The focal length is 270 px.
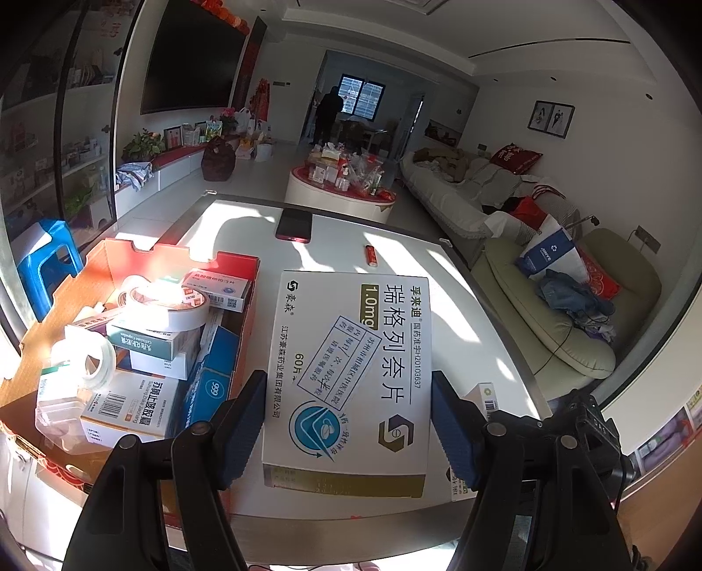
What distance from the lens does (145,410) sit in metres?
0.15

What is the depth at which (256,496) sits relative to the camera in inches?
7.34

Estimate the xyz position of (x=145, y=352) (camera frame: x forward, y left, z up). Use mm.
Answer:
(168, 163, -41)

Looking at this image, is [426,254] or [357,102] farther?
[357,102]

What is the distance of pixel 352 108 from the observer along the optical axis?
15.810 ft

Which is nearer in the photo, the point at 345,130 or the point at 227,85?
the point at 227,85

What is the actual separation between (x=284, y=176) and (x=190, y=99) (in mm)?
1406

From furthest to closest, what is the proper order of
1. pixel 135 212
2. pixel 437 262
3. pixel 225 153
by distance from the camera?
1. pixel 225 153
2. pixel 135 212
3. pixel 437 262

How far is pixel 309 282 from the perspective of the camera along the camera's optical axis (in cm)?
12.5

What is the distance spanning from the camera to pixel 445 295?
54.5 cm

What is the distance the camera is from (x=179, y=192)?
1.76 m

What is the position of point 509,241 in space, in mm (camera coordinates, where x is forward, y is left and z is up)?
(1370, -962, 359)

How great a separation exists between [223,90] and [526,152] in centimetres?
356.4

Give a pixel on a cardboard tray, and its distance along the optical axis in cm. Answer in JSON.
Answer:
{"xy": [132, 259], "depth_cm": 26.9}

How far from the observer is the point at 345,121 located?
489.3 cm

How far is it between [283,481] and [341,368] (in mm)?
54

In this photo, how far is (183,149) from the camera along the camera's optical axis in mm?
1912

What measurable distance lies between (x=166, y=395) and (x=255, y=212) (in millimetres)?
519

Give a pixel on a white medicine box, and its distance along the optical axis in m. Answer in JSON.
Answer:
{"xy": [351, 374], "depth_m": 0.106}
